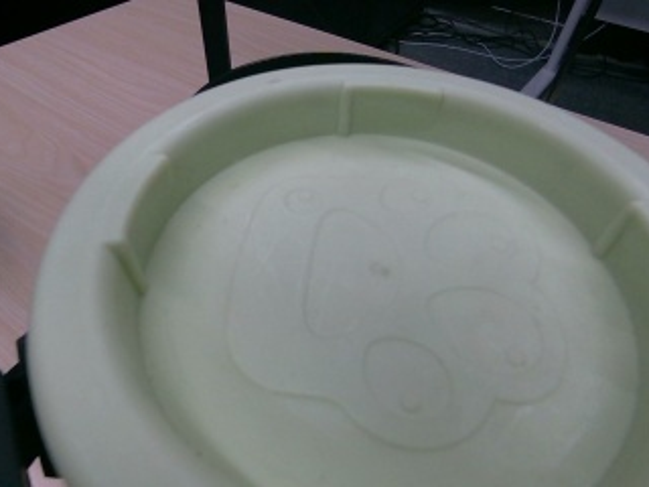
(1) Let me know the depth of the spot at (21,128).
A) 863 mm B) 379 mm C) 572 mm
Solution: B) 379 mm
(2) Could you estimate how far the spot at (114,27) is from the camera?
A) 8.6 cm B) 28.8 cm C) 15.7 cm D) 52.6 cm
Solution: D) 52.6 cm
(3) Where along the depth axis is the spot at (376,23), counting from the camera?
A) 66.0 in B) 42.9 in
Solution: A) 66.0 in
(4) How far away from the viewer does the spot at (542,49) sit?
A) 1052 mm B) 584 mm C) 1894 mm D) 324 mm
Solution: C) 1894 mm
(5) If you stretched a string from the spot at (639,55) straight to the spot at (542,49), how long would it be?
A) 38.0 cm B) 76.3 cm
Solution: A) 38.0 cm
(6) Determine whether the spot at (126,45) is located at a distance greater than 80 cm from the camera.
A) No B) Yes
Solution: A) No
